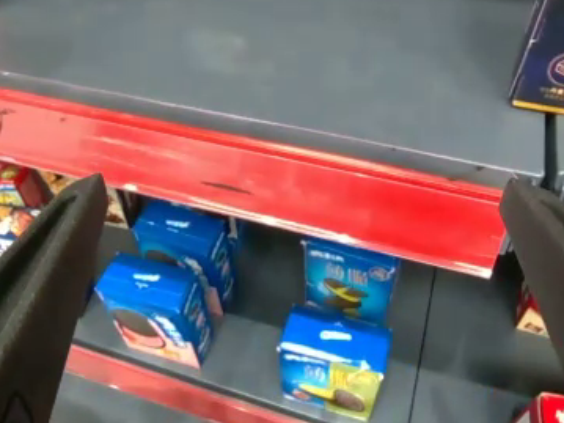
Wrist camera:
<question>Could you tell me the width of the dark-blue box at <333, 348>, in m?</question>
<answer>0.105 metres</answer>
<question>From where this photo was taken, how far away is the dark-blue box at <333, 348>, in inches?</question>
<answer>19.7 inches or so.</answer>
